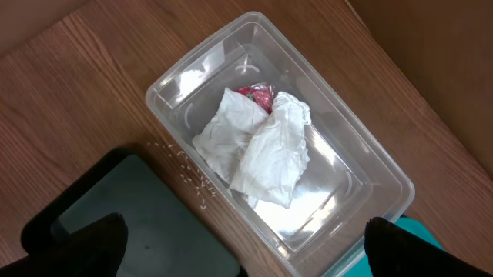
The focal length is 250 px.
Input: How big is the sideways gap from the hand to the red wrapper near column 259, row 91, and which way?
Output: Something like 17 mm to the right.
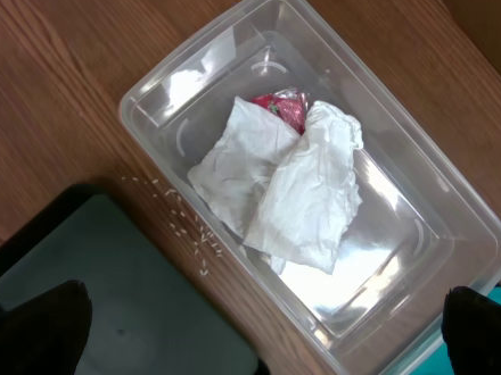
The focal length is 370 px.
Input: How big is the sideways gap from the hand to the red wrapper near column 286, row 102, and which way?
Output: Something like 17 mm to the right.
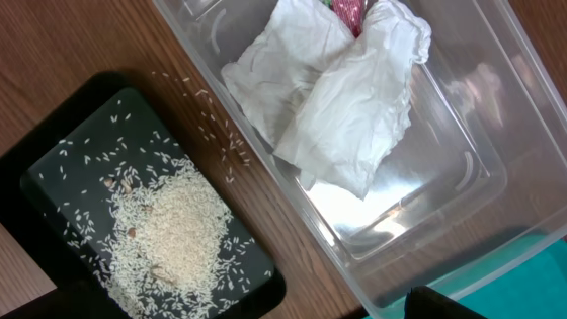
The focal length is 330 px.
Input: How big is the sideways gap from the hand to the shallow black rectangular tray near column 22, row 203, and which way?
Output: Something like 239 mm to the left.
